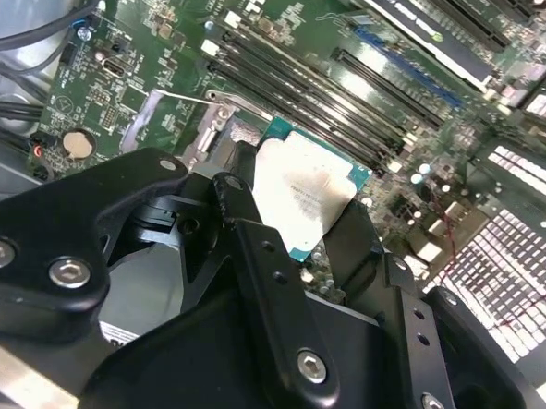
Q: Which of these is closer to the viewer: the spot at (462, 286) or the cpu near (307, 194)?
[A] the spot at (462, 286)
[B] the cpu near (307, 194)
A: B
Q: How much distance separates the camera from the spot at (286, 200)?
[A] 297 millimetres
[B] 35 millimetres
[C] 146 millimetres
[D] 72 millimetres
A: C
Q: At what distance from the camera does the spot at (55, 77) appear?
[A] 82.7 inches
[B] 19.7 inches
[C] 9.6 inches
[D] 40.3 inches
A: C
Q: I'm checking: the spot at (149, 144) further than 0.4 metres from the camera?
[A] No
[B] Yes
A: A
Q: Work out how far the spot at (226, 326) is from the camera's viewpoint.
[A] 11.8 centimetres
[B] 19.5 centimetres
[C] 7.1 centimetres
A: C
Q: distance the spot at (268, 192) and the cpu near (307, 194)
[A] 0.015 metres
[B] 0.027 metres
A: A
